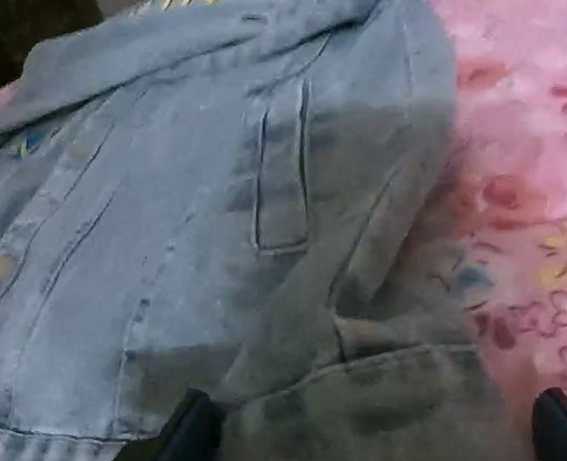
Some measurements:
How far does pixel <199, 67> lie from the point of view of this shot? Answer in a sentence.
Measured from the camera, pixel <199, 67> is 33.9 centimetres away.
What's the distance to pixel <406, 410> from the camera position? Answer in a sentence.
Measured from the camera, pixel <406, 410> is 8.9 centimetres away.
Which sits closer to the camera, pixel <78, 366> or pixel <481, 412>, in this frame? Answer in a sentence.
Comparing pixel <78, 366> with pixel <481, 412>, the nearer to the camera is pixel <481, 412>.
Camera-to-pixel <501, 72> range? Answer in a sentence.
The scene depth at pixel <501, 72> is 21.5 centimetres.
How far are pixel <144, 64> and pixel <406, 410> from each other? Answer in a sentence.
Between pixel <144, 64> and pixel <406, 410>, the distance is 35.2 centimetres.
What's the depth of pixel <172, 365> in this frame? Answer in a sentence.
The z-distance from the camera to pixel <172, 365> is 14.1 centimetres.
